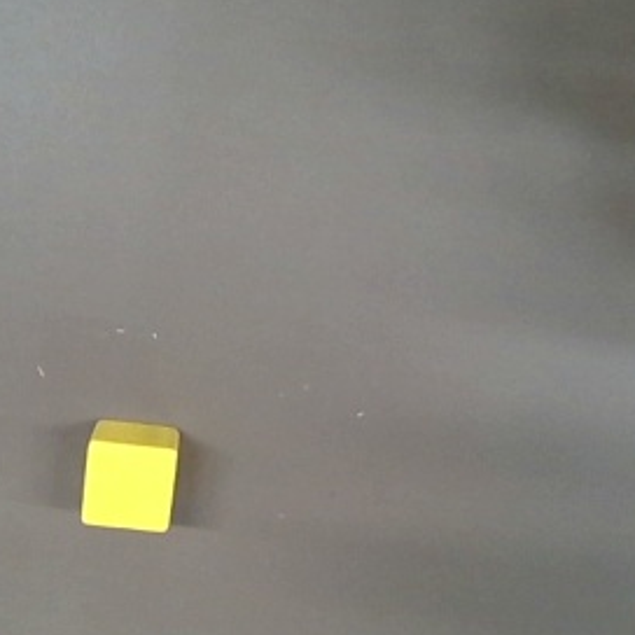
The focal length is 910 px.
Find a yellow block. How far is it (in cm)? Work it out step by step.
Pixel: (134, 454)
Endpoints: (88, 471), (173, 480)
Size in the image = √((173 − 88)² + (480 − 471)²) = 85 px
Physical size ≈ 4.8 cm
Depth = focal length × physical size ÷ size in the image = 910 × 4.8 ÷ 85 = 51.4 cm
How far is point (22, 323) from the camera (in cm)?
53.9
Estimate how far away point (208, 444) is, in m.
0.549
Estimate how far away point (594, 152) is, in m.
0.510
